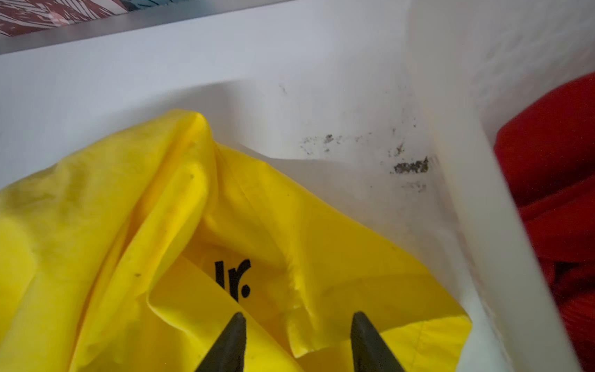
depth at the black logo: 6.3in.
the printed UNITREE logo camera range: Not in this picture.
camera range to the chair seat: No chair seat in this image.
